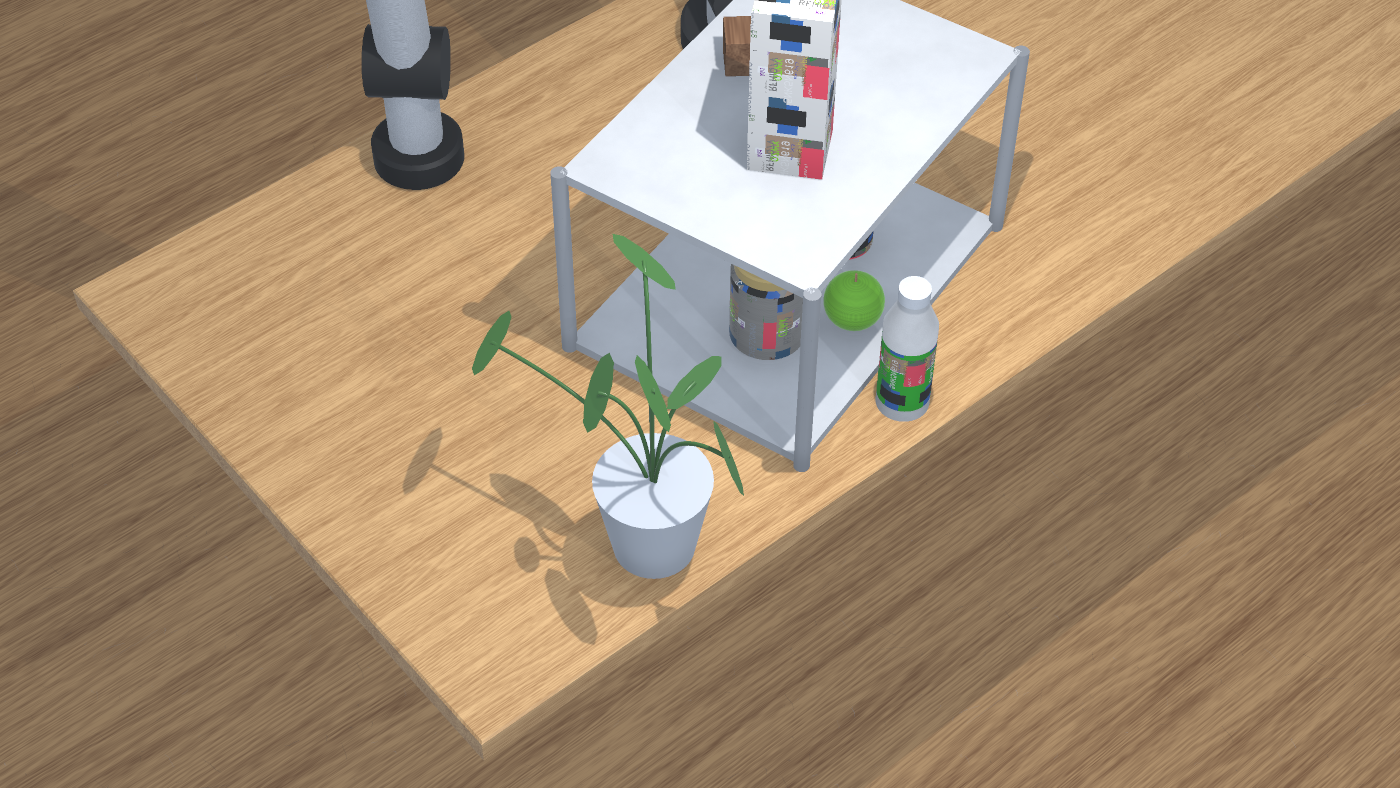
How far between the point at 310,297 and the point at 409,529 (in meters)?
0.32

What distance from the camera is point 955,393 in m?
2.13

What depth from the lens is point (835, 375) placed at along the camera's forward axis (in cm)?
213.3

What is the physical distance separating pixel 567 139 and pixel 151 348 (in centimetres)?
49.8

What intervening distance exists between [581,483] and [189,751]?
816mm

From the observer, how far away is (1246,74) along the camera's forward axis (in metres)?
2.43

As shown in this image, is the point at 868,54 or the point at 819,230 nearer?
the point at 819,230

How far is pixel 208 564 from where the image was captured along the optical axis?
2.79 meters

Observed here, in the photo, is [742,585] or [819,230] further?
[742,585]

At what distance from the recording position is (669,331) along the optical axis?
85.41 inches

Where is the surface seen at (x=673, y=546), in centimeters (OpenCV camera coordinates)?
(-2.3, 13.4, 194.3)

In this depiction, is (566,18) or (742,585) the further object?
(566,18)

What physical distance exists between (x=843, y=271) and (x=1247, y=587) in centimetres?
85.6

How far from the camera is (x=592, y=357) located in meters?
2.16

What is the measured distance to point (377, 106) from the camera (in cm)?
333.9

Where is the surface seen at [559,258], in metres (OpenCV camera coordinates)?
(-0.132, -0.127, 2.065)

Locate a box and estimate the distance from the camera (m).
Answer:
[792,85], 1.904 m

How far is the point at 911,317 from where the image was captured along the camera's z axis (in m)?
2.01
